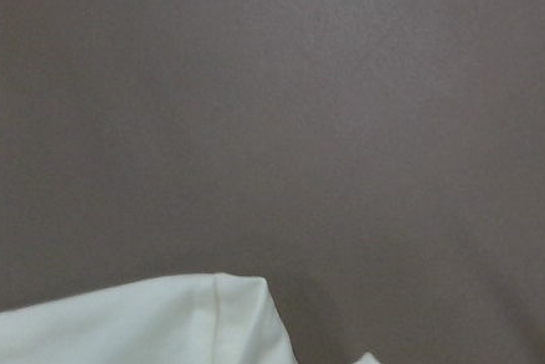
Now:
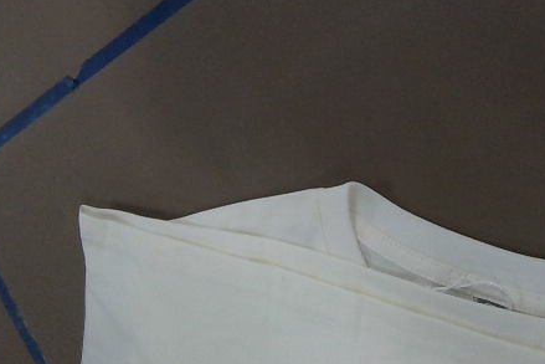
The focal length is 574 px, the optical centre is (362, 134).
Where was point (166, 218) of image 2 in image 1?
out of view
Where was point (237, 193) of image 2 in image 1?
out of view
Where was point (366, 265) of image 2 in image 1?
out of view
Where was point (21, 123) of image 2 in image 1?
out of view
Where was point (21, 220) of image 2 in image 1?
out of view
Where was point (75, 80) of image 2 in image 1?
out of view
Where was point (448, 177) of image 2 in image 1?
out of view
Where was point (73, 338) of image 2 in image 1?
out of view
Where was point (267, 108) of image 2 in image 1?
out of view
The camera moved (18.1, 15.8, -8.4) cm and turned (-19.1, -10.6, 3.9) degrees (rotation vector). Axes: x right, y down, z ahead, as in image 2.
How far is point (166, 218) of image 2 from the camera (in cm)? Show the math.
Same point in image 1: out of view, so can't triangulate
Depth by eye ≈ 33.8 cm
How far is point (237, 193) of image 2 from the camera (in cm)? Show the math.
Same point in image 1: out of view, so can't triangulate
Depth by eye ≈ 32.6 cm
